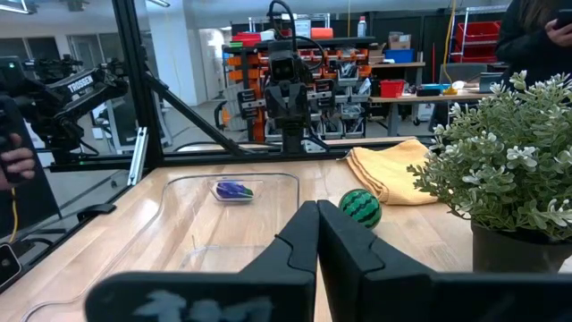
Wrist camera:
If we keep only the pixel columns to the left of the bushy potted plant's center, is the round green striped ball's center kept?
Yes
If the arms must not cross, with one working from the image's left and the other from its right, which object goes to the right arm, the round green striped ball or the bushy potted plant?
The bushy potted plant
Applying a synthetic depth-of-field filter focused right near the lens, which would lose more detail, the round green striped ball or the bushy potted plant?
The round green striped ball
